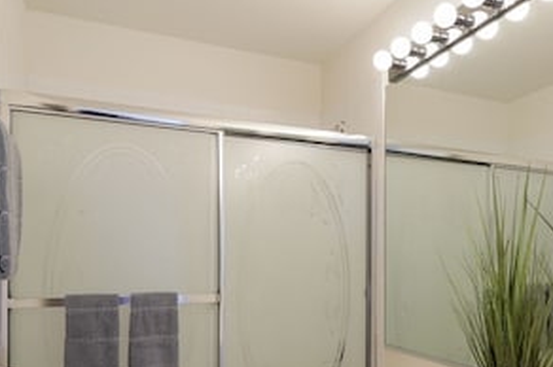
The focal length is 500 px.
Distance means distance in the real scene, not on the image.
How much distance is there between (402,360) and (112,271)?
124 cm

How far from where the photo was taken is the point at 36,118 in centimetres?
208

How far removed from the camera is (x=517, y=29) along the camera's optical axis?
1630 millimetres

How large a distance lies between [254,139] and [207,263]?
0.59 meters

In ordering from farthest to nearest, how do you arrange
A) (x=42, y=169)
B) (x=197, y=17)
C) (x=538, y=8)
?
(x=197, y=17)
(x=42, y=169)
(x=538, y=8)

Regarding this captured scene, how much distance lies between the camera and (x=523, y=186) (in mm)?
1461

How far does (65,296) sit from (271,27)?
5.26 ft

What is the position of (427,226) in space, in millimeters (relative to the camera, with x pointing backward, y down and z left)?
(-1971, 176, -626)

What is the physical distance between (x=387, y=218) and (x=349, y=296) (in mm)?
417

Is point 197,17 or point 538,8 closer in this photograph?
point 538,8

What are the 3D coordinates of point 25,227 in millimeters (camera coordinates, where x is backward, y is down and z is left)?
(-2005, 185, 878)

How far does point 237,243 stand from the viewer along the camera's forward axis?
2229 mm

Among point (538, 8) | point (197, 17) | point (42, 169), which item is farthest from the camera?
point (197, 17)

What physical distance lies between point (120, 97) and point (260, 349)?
4.79 feet

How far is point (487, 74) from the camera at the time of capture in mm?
1748

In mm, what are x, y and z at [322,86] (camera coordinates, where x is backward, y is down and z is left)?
(-3091, -559, -306)

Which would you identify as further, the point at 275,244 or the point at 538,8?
the point at 275,244

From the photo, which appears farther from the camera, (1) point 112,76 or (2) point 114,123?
(1) point 112,76

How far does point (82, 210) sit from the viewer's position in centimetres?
208

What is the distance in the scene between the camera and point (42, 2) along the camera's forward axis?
266 cm

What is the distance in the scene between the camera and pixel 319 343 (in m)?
2.25

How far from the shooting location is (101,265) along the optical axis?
6.78 feet

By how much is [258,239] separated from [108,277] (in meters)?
0.61
